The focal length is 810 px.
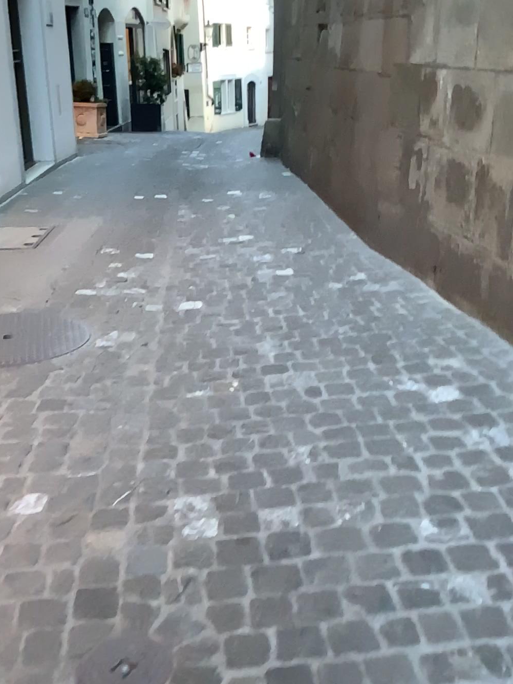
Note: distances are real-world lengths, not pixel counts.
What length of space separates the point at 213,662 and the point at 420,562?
55 centimetres

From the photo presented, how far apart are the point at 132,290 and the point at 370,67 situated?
197 centimetres

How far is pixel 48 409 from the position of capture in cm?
283

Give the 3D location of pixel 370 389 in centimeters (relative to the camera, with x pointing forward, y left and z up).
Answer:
(286, -40, -17)

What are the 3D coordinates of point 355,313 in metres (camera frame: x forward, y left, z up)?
(3.63, -0.44, 0.13)

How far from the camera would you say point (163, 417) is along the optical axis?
2.75m

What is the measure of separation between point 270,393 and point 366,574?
1058 millimetres

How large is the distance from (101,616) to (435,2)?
10.2 ft

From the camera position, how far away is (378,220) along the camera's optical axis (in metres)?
4.68

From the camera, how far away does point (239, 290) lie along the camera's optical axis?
404 cm

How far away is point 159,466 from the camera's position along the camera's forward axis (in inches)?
95.6

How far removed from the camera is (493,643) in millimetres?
1675

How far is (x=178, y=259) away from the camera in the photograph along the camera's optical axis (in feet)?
15.1

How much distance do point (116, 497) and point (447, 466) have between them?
93 centimetres

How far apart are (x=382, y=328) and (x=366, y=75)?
205 cm

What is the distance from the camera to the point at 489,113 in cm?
329

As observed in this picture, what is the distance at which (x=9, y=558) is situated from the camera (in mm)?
2020

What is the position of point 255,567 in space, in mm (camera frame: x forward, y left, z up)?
(1948, 2, -530)
